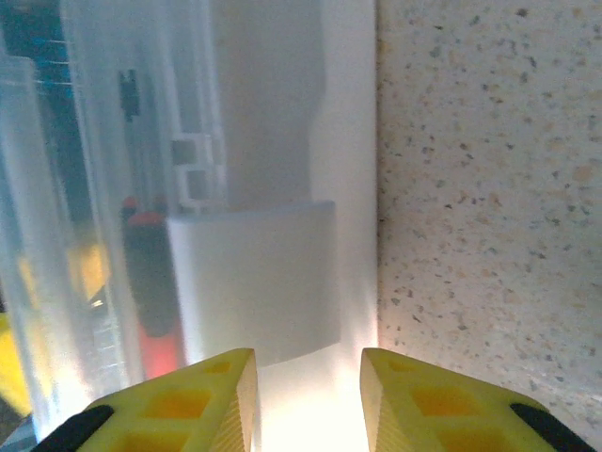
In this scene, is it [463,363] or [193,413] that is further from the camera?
[463,363]

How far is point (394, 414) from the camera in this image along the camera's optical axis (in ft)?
0.201

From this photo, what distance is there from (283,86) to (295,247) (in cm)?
5.2

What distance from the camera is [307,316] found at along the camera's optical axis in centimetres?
11.3

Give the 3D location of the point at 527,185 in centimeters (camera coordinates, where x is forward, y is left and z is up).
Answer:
(10.1, -6.2, 1.2)

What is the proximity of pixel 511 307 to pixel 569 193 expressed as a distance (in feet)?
0.123

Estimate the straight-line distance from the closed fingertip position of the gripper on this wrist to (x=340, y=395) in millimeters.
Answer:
61

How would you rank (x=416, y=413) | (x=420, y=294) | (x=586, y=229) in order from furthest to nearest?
(x=420, y=294)
(x=586, y=229)
(x=416, y=413)

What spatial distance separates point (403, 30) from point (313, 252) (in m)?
0.085

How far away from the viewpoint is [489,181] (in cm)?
11.0

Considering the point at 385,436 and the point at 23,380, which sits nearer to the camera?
the point at 385,436

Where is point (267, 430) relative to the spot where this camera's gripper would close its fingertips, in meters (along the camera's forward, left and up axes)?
(0.032, 0.013, -0.034)

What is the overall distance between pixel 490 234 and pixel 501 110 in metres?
0.036

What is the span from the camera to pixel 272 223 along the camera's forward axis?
0.337ft

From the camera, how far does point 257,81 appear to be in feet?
0.370

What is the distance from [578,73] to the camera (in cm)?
8.7

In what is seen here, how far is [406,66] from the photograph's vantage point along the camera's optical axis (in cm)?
12.9

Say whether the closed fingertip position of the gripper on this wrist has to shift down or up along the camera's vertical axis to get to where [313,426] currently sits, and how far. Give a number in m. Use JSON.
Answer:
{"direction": "down", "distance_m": 0.039}

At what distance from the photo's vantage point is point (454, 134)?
4.62 inches

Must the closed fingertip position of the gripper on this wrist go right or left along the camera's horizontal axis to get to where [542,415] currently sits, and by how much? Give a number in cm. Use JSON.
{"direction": "right", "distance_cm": 3.7}

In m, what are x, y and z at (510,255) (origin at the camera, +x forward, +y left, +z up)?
(0.108, -0.061, -0.008)

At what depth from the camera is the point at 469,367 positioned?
12.6 cm

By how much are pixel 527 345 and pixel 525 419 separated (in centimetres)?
5.9

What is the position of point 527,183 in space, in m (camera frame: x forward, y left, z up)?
(0.101, -0.062, 0.013)

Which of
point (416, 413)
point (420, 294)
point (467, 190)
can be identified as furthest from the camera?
point (420, 294)

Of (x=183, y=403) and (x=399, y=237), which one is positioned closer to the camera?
(x=183, y=403)

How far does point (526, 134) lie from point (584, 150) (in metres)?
0.015
